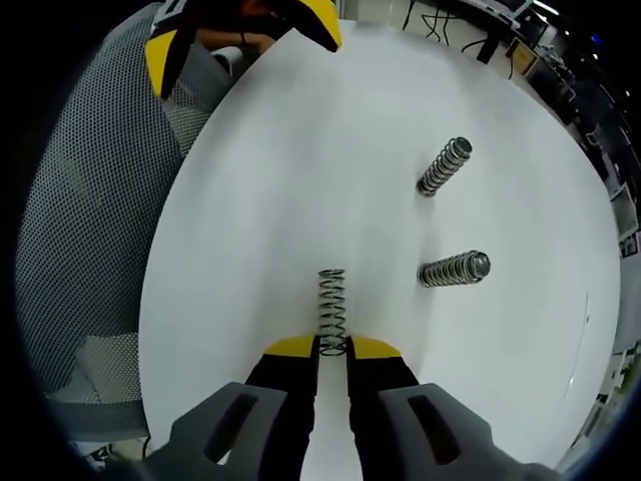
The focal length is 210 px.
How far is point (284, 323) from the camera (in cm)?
12.6
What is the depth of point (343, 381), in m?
0.118
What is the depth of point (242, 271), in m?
0.133
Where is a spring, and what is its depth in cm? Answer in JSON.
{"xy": [457, 150], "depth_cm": 9.4}
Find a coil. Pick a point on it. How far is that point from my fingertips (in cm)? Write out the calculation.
Where the fingertips would meet: at (335, 341), depth ~ 12.5 cm
Coil: at (333, 333), depth ~ 12.4 cm
Forward = object depth - fingertip depth = 12.4 - 12.5 = -0.1 cm
Right of the fingertips ~ -0.1 cm
Down from the fingertips ~ -0.7 cm
Total distance = sqrt(forward**2 + right**2 + down**2) = sqrt((-0.1)**2 + (-0.1)**2 + (-0.7)**2) = 0.7 cm
